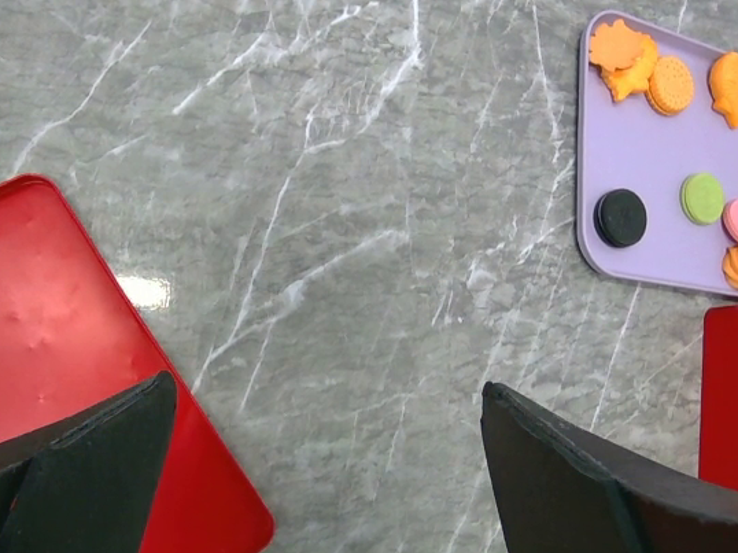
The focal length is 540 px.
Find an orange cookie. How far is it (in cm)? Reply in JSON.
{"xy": [671, 83], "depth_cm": 44.7}
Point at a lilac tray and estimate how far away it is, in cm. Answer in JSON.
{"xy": [634, 148], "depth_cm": 44.4}
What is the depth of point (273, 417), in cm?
33.2
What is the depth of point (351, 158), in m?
0.361
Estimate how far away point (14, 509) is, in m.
0.079
